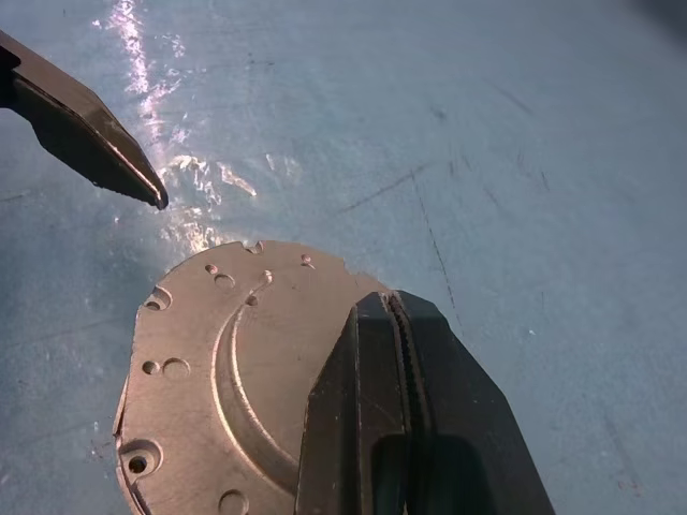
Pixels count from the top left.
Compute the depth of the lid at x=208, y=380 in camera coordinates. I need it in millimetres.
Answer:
100 mm
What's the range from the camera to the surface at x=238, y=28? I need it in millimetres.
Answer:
269 mm
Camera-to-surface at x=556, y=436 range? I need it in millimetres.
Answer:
170 mm
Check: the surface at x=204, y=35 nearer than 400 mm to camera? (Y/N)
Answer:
Y
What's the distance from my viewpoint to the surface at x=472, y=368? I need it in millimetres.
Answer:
71 mm
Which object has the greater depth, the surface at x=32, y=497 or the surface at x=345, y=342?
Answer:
The surface at x=32, y=497
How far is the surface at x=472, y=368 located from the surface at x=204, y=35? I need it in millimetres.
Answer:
265 mm
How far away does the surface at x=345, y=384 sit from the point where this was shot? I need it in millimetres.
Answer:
70 mm
